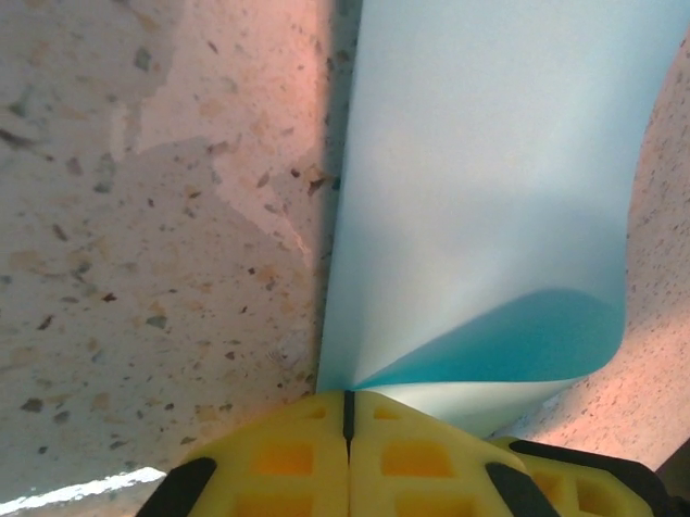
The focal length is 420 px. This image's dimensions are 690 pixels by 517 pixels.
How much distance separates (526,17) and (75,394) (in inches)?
3.92

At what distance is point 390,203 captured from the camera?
3.10 inches

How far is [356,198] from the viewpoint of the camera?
7.4cm

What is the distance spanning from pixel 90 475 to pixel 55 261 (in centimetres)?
3.9

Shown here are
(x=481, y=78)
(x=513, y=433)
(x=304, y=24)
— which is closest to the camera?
(x=304, y=24)

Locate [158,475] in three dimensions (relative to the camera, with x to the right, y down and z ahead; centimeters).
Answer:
(-3.4, 4.0, 7.6)

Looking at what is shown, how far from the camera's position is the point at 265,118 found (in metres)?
0.06

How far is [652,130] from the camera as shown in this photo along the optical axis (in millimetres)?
119

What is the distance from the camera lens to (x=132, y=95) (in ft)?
0.17

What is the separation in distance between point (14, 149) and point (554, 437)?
0.21 meters

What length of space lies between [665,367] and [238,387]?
25.5 centimetres

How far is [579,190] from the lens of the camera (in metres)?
0.11

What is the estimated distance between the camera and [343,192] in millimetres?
72

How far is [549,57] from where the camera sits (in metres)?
0.09

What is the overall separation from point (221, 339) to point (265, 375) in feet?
0.04

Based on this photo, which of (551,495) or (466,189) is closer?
(466,189)

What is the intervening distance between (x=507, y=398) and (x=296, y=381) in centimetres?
8.6

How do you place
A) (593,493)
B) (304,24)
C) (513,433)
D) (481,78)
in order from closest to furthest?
1. (304,24)
2. (481,78)
3. (593,493)
4. (513,433)

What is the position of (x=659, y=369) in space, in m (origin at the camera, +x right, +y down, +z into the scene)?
(0.172, 0.061, 0.229)

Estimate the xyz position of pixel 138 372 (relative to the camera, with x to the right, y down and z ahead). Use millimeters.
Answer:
(-32, 18, 66)

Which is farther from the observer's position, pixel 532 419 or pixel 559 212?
pixel 532 419

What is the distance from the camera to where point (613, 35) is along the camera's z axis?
94 millimetres

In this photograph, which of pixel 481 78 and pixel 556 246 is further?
pixel 556 246
